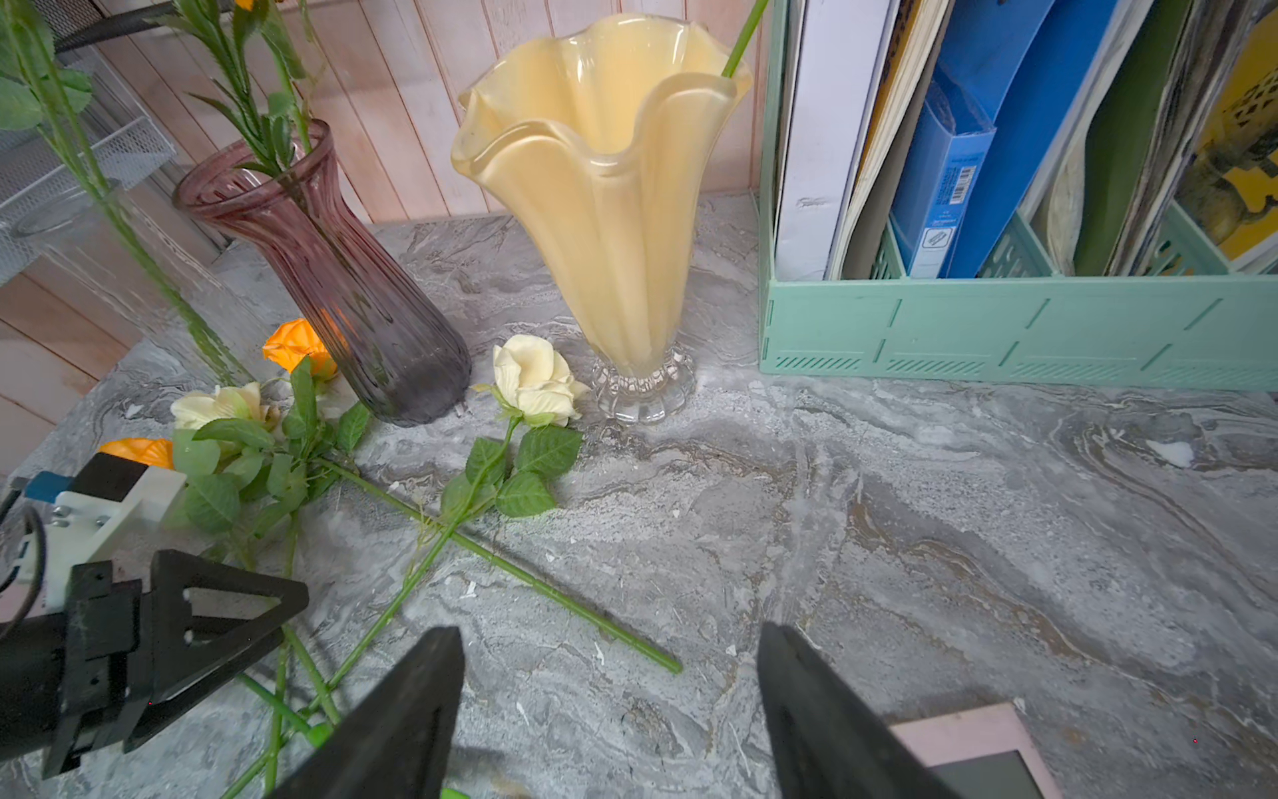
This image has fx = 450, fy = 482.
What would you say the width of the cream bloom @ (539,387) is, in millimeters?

55 mm

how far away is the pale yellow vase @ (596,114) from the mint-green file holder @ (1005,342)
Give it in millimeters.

306 mm

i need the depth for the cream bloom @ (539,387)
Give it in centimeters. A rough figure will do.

35 cm

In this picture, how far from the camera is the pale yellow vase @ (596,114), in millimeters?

272 mm

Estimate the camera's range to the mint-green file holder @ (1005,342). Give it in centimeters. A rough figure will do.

30 cm

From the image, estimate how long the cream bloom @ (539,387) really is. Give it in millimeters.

78 mm

